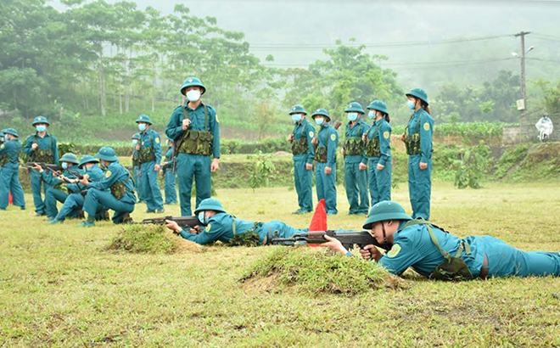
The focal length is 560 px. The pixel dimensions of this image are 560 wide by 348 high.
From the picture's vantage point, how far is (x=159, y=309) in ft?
12.2

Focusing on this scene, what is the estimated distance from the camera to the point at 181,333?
321 centimetres

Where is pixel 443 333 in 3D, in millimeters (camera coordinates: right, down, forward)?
(884, 861, 3049)

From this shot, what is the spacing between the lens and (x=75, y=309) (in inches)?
149

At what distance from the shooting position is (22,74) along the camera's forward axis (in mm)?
43688

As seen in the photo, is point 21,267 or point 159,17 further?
point 159,17

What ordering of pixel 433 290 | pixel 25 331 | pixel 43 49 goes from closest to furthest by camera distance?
pixel 25 331 < pixel 433 290 < pixel 43 49

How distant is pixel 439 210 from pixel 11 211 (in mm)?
9605

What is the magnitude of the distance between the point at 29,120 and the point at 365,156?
40046 mm

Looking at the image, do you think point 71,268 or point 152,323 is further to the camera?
point 71,268

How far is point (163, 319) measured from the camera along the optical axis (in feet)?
11.5

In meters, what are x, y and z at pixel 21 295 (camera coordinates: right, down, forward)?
(-1.96, 0.92, 4.27)

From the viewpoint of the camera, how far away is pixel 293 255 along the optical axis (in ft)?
13.9

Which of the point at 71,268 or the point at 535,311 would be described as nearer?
the point at 535,311

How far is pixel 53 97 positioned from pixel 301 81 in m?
25.3

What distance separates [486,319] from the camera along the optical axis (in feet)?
10.8

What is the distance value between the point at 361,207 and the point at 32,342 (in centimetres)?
861

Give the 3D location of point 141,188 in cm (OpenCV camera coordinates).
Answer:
(-362, 37, 1469)

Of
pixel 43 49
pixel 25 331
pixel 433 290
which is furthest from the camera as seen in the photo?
pixel 43 49

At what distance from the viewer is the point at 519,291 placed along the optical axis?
3.88 meters

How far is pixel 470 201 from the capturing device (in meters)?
13.6

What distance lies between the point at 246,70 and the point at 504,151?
31785 millimetres

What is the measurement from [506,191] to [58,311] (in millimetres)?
17366
